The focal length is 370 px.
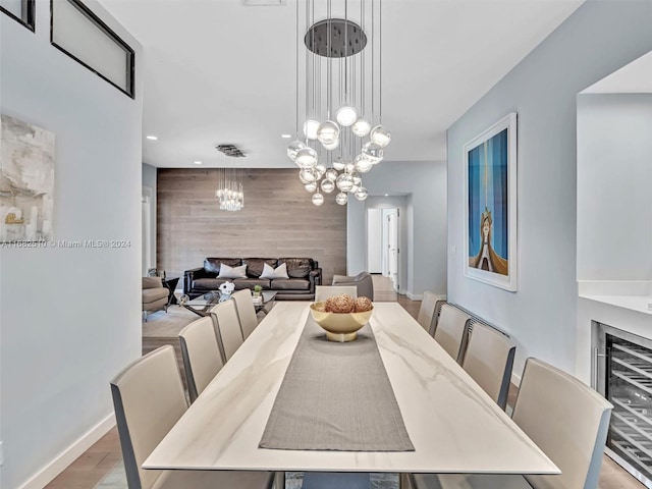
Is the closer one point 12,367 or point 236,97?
point 12,367

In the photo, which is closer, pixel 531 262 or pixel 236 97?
pixel 531 262

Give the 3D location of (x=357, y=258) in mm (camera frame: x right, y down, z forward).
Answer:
(661, 292, 7770)

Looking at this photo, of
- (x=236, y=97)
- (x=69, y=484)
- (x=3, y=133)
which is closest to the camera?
(x=3, y=133)

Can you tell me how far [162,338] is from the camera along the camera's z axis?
4672 millimetres

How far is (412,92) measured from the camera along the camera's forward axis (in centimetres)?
367

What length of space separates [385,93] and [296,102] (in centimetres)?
93

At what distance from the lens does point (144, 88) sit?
363 centimetres

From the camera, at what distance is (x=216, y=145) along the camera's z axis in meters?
5.90

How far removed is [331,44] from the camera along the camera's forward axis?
2633 mm

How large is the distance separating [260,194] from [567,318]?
6.46 metres

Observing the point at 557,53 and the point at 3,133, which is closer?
the point at 3,133

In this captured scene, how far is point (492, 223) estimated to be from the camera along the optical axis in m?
3.57

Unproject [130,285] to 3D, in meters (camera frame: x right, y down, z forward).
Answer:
(-1.44, 0.31, 2.70)

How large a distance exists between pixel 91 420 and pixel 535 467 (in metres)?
2.46

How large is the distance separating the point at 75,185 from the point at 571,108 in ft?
10.3

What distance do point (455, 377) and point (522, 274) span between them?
2.00 m

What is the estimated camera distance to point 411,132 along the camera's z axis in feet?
17.0

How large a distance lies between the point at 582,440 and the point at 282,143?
17.4 ft

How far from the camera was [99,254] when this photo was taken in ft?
7.67

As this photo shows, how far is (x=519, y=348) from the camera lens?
3076mm

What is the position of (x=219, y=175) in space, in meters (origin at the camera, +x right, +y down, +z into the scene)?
(-2.34, -1.51, 8.02)

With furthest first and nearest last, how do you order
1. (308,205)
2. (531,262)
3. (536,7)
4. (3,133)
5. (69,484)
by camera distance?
1. (308,205)
2. (531,262)
3. (536,7)
4. (69,484)
5. (3,133)
